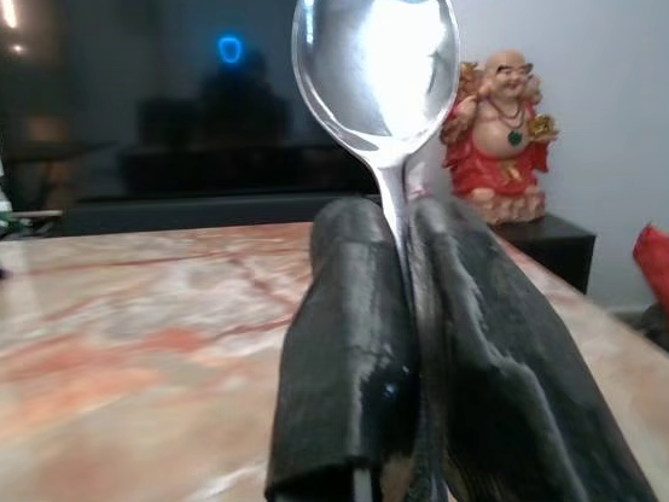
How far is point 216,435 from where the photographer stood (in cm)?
33.7

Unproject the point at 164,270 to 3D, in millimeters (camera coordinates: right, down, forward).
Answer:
(-220, 26, 633)

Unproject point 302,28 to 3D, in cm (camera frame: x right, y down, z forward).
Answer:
(-0.7, -5.1, 10.9)

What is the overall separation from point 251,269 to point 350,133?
52.7cm

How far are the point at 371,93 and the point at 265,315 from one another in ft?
1.357

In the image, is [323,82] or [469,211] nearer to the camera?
[469,211]

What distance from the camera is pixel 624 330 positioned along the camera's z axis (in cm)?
46.3

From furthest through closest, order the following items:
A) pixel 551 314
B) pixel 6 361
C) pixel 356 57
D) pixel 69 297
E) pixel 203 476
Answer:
pixel 69 297 → pixel 6 361 → pixel 203 476 → pixel 356 57 → pixel 551 314

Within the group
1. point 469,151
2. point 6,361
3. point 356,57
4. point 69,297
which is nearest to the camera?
point 356,57

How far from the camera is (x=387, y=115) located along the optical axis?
109 millimetres

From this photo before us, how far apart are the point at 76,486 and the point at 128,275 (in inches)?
14.24

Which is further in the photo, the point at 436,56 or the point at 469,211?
the point at 436,56

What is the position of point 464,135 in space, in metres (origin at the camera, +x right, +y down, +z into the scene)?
(0.366, -0.323, 1.346)

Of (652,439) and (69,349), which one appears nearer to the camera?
(652,439)

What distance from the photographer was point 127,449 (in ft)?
1.072

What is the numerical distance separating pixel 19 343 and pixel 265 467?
305 millimetres

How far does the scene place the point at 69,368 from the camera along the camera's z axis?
420 millimetres

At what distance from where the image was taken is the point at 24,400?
1.250 ft

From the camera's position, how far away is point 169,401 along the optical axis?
1.228 feet

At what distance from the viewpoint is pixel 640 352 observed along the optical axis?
16.70 inches

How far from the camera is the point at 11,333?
483 mm

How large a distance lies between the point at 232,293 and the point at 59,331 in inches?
6.91

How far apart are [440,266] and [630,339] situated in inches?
18.11
